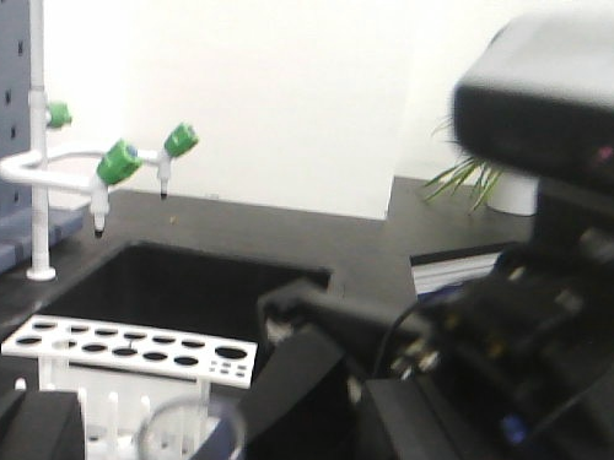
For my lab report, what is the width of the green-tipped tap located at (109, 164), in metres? Probably around 0.039 metres.
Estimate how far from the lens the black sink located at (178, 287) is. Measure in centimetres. That's 116.8 centimetres.
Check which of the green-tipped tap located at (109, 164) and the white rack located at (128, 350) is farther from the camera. the green-tipped tap
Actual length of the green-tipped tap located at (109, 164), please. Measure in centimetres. Approximately 5.6 centimetres.
